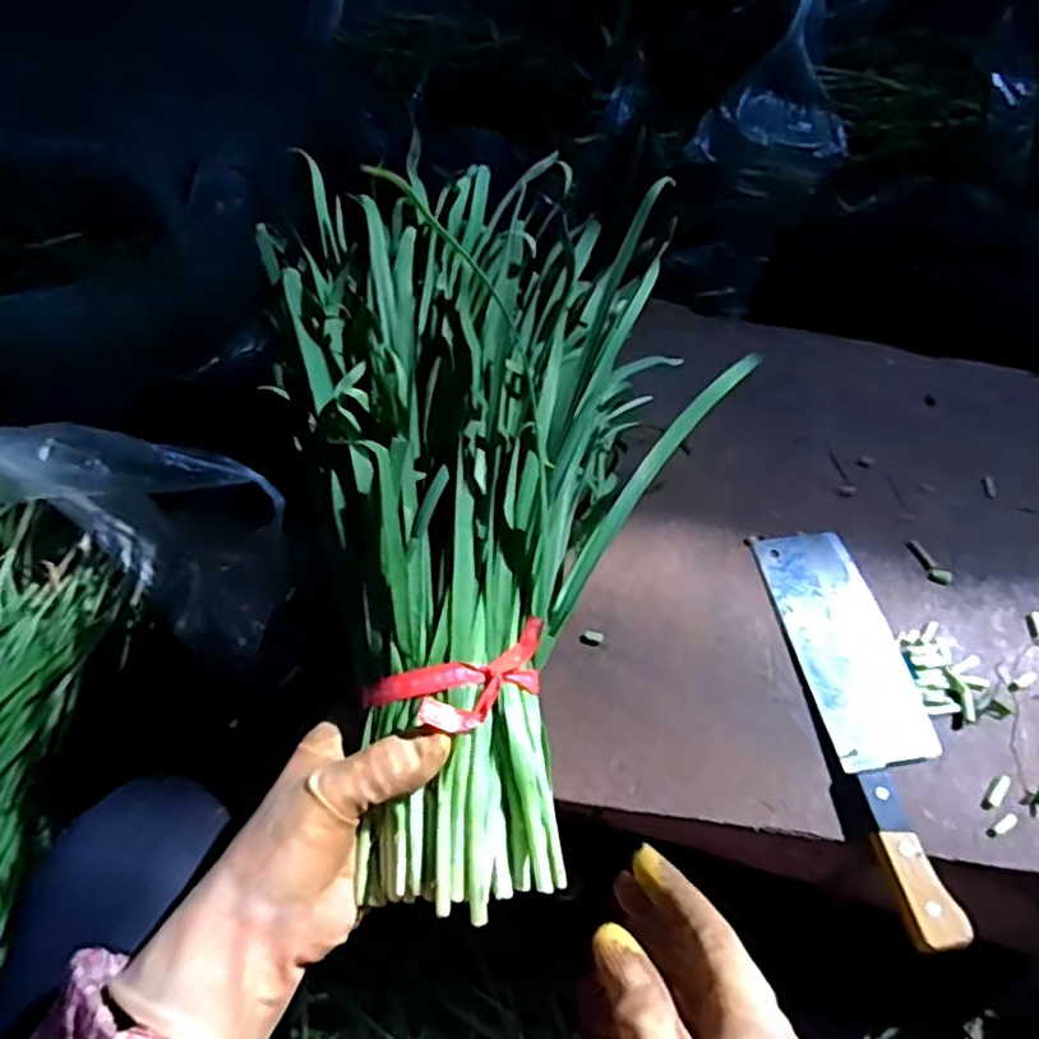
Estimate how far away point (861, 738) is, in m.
0.477
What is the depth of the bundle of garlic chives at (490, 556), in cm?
38.8
